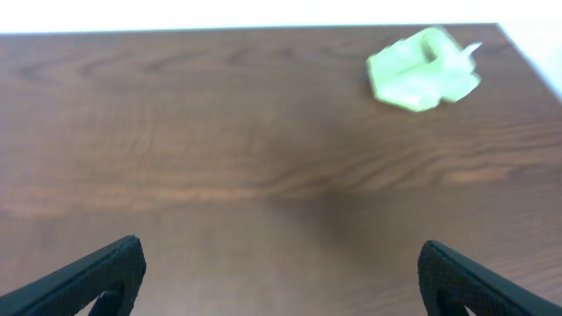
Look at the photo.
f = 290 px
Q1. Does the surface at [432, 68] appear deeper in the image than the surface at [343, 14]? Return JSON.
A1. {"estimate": false}

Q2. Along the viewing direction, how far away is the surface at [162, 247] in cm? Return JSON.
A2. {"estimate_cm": 32.6}

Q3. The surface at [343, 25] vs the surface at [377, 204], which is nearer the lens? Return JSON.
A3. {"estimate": "surface at [377, 204]"}

